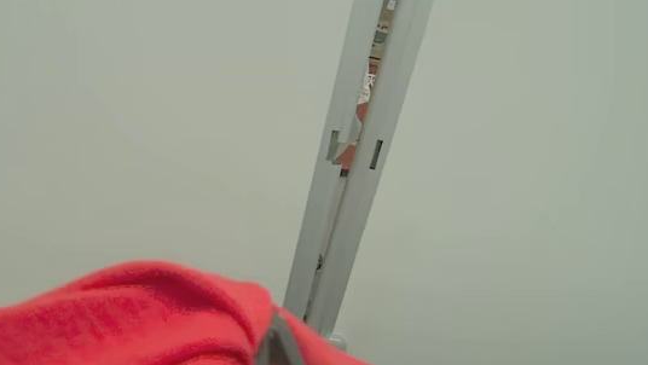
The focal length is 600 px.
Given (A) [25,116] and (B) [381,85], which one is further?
(B) [381,85]

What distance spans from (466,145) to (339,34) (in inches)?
7.95

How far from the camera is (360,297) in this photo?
0.777 m

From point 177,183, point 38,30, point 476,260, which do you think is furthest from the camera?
point 476,260

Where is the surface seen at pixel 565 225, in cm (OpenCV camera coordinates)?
(30.0, 5.8, 81.3)

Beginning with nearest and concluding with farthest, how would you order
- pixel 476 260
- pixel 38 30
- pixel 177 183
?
pixel 38 30
pixel 177 183
pixel 476 260

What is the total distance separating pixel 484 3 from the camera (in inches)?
27.90

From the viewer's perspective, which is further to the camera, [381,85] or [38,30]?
[381,85]

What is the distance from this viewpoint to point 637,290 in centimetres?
87.0

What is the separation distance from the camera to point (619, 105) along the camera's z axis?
2.565 feet

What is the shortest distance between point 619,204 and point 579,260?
83mm

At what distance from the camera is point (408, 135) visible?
2.402ft

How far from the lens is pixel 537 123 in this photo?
76.5 cm

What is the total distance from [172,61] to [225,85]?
62 mm

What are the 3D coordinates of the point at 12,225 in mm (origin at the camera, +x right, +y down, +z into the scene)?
(-355, 45, 637)

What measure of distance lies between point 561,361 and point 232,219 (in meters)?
0.521

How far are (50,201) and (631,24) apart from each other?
68.2 centimetres

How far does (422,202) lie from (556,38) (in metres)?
0.227

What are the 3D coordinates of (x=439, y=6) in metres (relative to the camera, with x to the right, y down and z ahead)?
(0.118, -0.184, 0.699)

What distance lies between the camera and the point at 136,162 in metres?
0.658

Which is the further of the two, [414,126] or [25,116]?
[414,126]

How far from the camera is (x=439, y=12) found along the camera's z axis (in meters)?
0.702

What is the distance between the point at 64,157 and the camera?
0.635 meters
